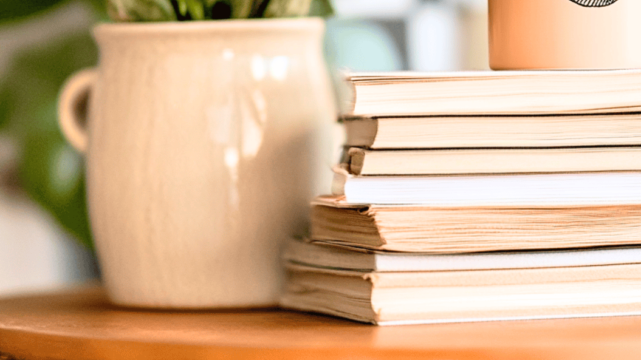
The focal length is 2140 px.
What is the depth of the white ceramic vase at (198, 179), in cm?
94.1
